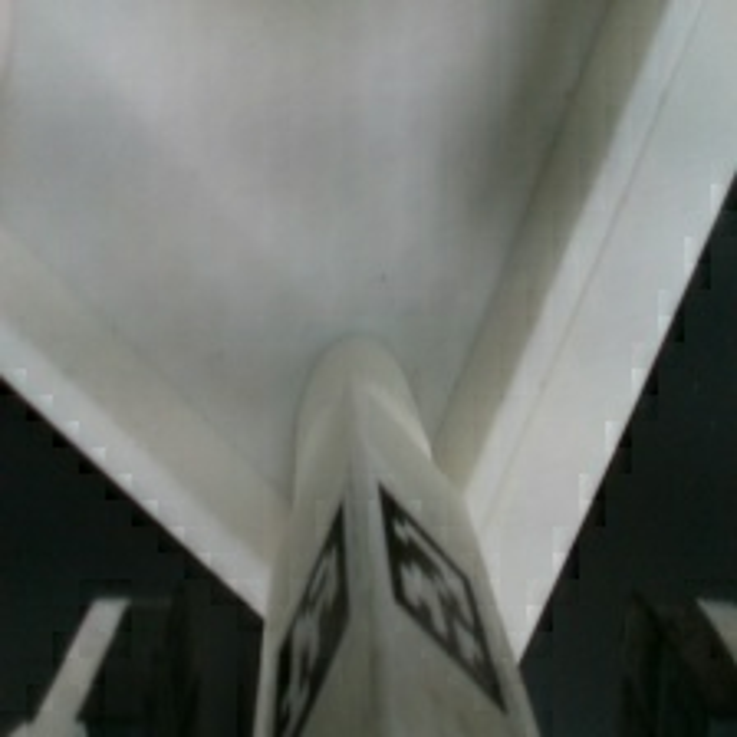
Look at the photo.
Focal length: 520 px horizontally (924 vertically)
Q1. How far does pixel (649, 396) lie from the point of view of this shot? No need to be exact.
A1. 16 cm

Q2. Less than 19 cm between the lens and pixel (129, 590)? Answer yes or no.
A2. Yes

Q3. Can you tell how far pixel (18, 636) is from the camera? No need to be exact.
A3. 15 cm

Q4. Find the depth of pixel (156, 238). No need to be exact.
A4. 13 cm

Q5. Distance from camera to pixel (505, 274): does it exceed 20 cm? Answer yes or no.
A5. No

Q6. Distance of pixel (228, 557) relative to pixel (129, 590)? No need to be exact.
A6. 5 cm

